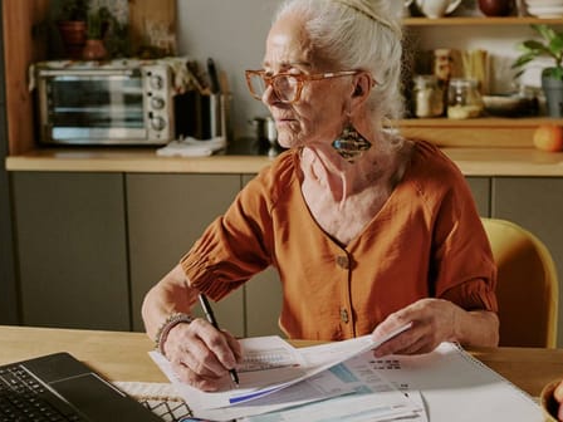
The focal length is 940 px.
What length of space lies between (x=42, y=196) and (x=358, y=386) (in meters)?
2.12

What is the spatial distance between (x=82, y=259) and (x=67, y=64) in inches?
26.5

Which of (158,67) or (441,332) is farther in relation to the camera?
(158,67)

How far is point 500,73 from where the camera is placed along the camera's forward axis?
342 centimetres

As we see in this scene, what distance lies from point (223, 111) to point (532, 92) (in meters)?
1.11

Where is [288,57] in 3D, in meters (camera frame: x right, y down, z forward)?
(0.01, -0.27, 1.64)

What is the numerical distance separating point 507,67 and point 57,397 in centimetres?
251

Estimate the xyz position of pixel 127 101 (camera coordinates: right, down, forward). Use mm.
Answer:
(-529, -379, 3280)

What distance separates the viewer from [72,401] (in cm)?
131

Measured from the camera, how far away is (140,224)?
318cm

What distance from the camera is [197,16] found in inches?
140

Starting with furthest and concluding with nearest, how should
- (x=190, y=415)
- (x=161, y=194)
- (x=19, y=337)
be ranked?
(x=161, y=194) → (x=19, y=337) → (x=190, y=415)

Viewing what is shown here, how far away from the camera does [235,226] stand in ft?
5.86

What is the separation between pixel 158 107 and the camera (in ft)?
10.7

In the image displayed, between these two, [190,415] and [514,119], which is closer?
[190,415]

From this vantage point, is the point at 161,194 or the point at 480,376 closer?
the point at 480,376

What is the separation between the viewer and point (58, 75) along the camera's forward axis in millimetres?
3301

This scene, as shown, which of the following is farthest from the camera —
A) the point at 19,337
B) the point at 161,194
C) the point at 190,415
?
the point at 161,194

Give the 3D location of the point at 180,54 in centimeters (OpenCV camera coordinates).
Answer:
(-38, -59, 358)

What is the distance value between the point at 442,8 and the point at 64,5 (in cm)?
141

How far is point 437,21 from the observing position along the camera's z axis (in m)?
3.18

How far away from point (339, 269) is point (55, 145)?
6.45 feet

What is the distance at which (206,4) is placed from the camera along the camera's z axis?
354 centimetres
